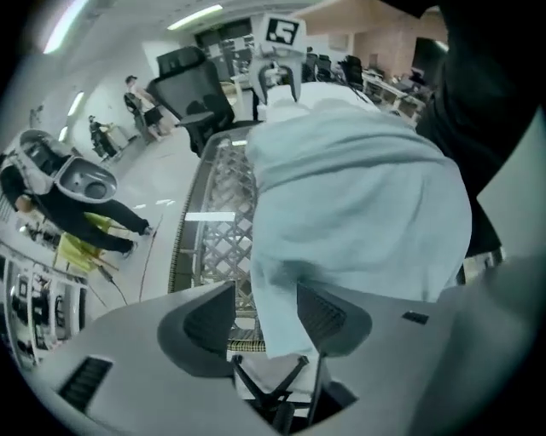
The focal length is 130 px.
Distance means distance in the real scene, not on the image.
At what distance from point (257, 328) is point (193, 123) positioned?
2.301 ft

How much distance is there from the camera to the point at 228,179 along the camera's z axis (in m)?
0.325

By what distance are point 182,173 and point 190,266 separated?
169.2cm

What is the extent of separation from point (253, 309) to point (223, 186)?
0.284m

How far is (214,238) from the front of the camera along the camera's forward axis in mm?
251

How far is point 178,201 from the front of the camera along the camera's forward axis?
3.939 ft

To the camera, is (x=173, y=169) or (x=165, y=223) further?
(x=173, y=169)

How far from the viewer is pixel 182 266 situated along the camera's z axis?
0.725 feet

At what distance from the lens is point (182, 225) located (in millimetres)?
259

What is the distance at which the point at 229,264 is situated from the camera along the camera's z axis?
222mm

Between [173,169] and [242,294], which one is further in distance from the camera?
[173,169]

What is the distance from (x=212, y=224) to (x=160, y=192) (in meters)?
1.653

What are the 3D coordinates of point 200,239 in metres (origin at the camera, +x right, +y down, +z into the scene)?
(-0.145, 0.045, 0.250)

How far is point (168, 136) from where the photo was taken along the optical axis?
2.181 meters

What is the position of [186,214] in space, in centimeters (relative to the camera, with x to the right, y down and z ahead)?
(-19.8, -1.1, 27.4)

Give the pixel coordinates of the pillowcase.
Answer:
[358, 197]

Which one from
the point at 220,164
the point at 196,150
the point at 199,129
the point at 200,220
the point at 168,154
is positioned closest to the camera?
the point at 200,220

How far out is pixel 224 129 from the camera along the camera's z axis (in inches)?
34.40
